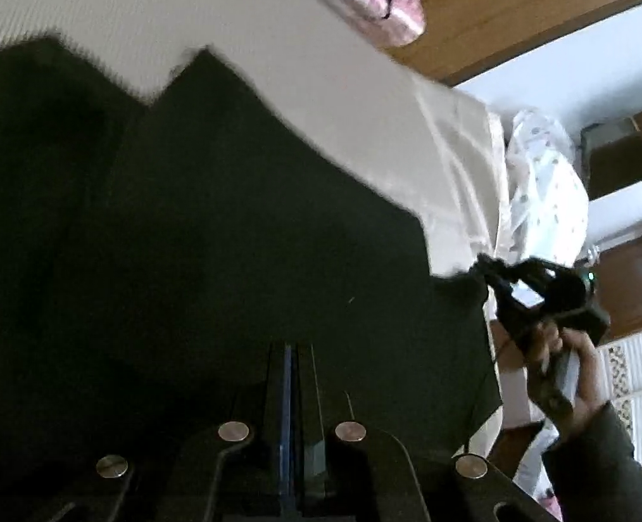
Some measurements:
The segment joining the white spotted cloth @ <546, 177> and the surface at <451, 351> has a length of 95.7 cm.
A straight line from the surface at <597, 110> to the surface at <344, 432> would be 147.6 cm long.
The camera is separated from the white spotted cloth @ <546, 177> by 103.9 cm.
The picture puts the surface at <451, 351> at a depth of 35.1 cm.
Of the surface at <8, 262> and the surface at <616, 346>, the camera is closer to the surface at <8, 262>.
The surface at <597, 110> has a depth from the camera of 103.9 cm.
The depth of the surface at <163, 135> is 14.9 cm.
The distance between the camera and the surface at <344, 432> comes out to 8.0 cm.
